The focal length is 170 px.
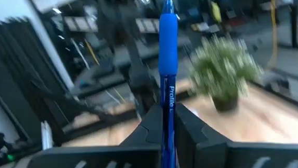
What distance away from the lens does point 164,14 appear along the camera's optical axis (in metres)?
0.096

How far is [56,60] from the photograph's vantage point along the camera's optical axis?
127.24 inches

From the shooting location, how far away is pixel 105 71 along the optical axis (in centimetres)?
107.3

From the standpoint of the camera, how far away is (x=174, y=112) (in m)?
0.090

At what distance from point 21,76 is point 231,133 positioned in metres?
0.640

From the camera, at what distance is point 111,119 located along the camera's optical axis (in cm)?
63.0

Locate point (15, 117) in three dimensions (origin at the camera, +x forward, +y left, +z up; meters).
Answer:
(2.476, 1.926, -0.491)

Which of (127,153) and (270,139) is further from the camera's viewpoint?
(270,139)

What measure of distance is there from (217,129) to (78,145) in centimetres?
46.9

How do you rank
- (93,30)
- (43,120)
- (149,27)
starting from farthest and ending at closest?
1. (43,120)
2. (149,27)
3. (93,30)

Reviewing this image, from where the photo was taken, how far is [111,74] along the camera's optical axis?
1060 millimetres

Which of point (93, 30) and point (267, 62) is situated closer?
point (93, 30)

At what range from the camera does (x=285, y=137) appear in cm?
37.0

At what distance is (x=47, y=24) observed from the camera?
3264 millimetres

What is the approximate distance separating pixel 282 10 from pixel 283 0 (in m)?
0.138

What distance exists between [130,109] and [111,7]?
47.3cm

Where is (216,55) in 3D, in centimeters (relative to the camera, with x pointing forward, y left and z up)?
(42.5, -17.1, 7.3)
